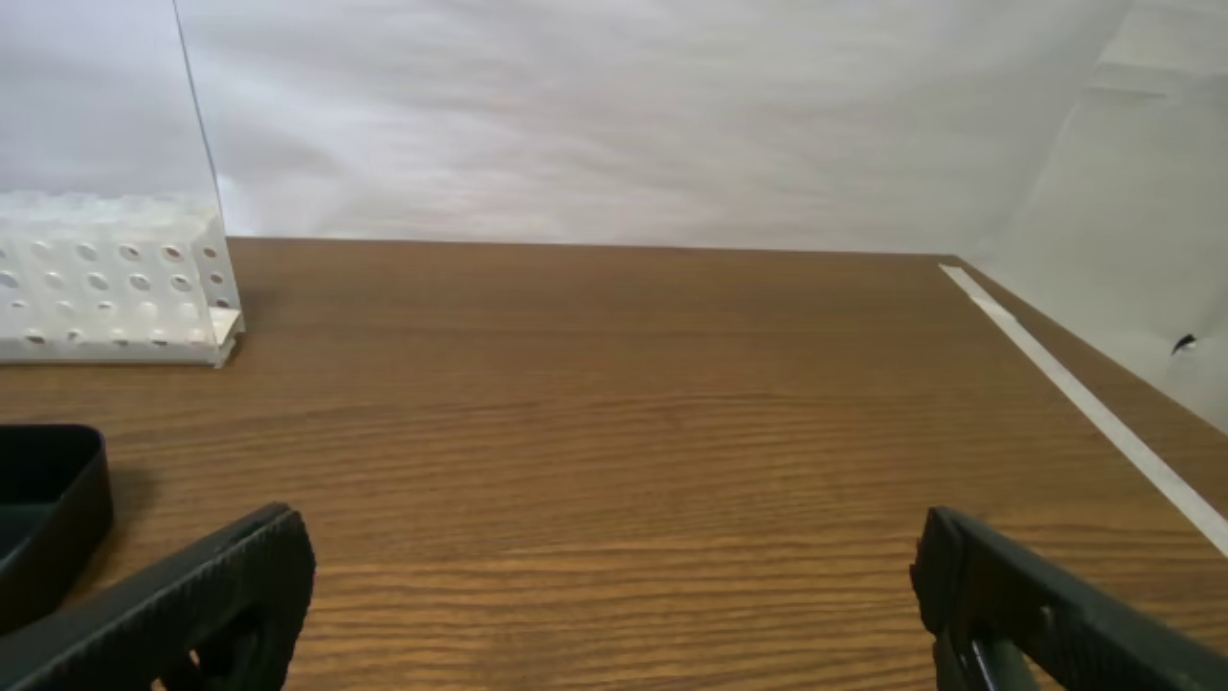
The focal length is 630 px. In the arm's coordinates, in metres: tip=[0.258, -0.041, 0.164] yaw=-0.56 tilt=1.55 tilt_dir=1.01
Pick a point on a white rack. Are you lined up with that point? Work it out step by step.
White rack: pixel (118, 277)
Where the gripper would land, going straight down: below the picture
Gap right in the picture ~ -0.290 m
Gap up in the picture ~ 0.268 m
Picture right, in the arm's axes = (cos(yaw), sin(yaw)) = (cos(-0.56), sin(-0.56)) = (0.847, -0.531)
Picture up, in the arm's axes = (-sin(yaw), cos(yaw)) = (0.531, 0.847)
Move = gap right * picture right + gap up * picture up = -0.290 * (0.847, -0.531) + 0.268 * (0.531, 0.847) = (-0.103, 0.381) m
New position = tip + move = (0.258, -0.041) + (-0.103, 0.381) = (0.155, 0.340) m
Length of the move = sqrt((-0.103)**2 + 0.381**2) = 0.395 m
Lined up (within 0.02 m)? 0.395 >= 0.02, so no
